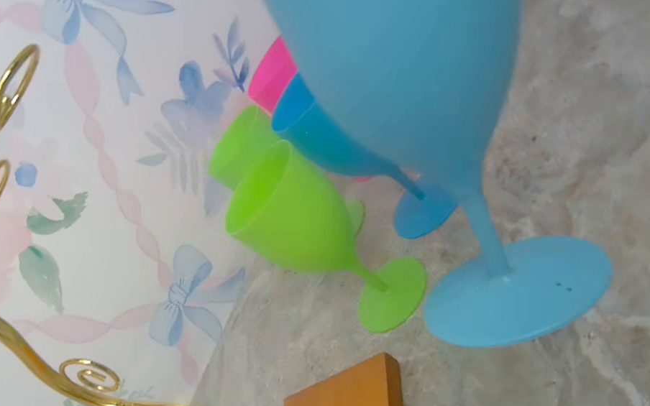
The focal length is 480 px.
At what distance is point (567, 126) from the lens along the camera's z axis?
44.2 centimetres

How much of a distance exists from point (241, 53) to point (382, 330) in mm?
512

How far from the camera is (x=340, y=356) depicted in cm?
46.8

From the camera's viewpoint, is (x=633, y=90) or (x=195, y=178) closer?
(x=633, y=90)

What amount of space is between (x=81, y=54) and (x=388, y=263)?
48.4cm

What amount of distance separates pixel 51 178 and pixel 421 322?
49.0cm

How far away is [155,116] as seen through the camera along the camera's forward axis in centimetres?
69.7

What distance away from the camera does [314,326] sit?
0.525m

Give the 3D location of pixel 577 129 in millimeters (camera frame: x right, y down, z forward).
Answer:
(183, -45, 434)

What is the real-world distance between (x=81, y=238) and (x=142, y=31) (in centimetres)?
29.2

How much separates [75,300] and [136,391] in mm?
147

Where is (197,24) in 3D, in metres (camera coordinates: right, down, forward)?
(-0.197, -0.244, 0.759)

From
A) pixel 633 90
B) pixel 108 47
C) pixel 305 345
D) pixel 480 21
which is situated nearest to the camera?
pixel 480 21

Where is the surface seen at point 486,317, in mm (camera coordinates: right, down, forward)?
(67, 48, 224)

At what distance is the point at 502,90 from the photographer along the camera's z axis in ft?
0.651

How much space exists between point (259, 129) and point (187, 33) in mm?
330

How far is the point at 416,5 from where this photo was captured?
171 mm

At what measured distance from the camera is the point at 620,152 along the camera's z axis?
394 mm

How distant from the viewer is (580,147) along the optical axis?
420 millimetres

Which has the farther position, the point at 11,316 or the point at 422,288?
the point at 11,316

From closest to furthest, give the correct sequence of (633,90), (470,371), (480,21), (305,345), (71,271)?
1. (480,21)
2. (470,371)
3. (633,90)
4. (305,345)
5. (71,271)

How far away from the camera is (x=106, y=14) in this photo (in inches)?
26.57

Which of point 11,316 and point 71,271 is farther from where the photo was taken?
point 71,271
